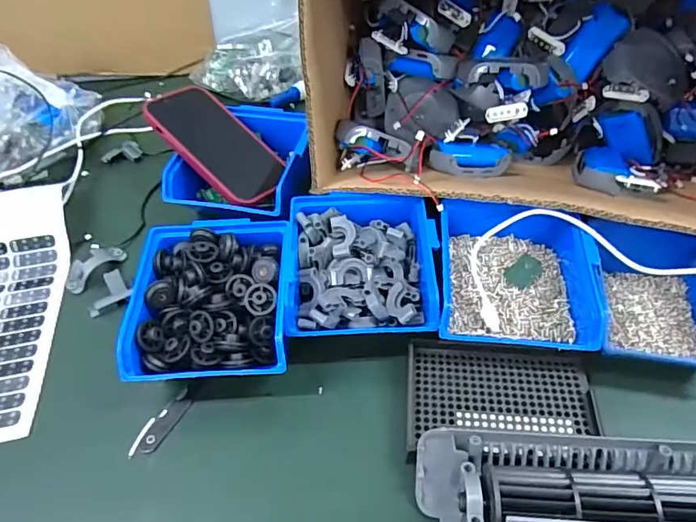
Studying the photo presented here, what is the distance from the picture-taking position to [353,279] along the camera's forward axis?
1.385 ft

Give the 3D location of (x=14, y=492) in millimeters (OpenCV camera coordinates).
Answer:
(-231, 161, 349)

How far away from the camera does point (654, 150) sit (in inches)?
18.94

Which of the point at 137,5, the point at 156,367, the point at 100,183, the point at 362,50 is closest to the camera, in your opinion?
the point at 156,367

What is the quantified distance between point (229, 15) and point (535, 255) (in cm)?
50.9

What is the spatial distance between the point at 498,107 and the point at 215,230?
0.923 ft

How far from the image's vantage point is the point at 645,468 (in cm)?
31.5

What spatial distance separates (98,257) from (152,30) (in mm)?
539

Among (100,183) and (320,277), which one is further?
(100,183)

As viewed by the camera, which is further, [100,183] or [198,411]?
[100,183]

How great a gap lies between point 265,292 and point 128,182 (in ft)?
1.01

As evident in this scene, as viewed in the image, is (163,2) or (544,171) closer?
(544,171)

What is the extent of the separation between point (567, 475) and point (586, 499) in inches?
0.59

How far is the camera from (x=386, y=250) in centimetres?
42.4

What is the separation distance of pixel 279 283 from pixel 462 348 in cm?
15.3

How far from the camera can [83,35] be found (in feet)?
2.52

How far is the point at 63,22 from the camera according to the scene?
74.2 centimetres

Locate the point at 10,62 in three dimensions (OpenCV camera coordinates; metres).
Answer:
(-0.360, -0.212, 0.538)

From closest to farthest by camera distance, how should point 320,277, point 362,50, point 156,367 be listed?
point 156,367 → point 320,277 → point 362,50

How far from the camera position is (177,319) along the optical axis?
0.37m

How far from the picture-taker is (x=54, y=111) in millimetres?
580

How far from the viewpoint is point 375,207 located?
44.7 centimetres

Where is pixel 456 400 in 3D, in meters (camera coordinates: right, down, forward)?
(0.080, 0.104, 0.366)
